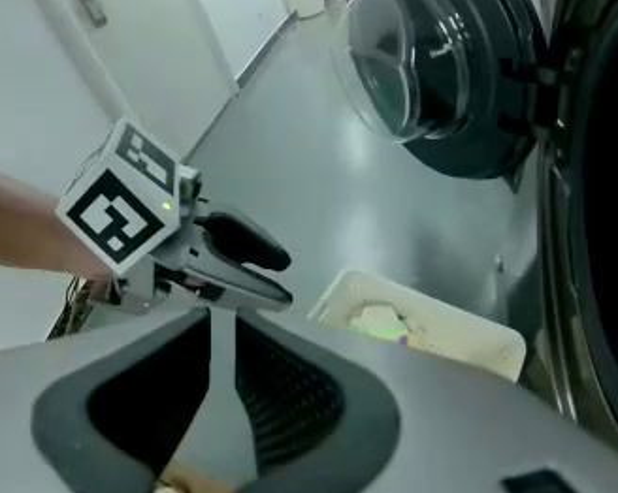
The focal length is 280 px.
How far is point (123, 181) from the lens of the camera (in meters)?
0.137

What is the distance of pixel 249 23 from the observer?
2028mm

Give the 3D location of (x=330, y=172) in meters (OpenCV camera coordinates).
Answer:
(0.089, -0.278, 1.080)

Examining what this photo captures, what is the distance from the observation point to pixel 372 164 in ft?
3.438

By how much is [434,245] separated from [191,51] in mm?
1618

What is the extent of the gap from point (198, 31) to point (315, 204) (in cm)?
143.6

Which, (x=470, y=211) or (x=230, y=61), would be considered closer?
(x=470, y=211)

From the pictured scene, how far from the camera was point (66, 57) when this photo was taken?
0.630 meters

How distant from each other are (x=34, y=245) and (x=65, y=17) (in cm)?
114.8

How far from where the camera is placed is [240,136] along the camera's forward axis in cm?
143.5

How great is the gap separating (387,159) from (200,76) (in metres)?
1.239

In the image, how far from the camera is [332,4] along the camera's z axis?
337.9 cm

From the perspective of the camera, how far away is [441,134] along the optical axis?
0.487 metres

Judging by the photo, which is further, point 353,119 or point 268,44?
point 268,44

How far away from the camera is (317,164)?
44.31 inches

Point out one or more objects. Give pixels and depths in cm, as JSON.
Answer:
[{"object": "basket", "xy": [455, 335], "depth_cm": 56.6}]

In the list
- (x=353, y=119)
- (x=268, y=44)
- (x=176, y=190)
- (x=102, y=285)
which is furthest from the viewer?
(x=268, y=44)

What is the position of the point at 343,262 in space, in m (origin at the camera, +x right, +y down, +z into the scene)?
(0.097, 0.045, 0.831)
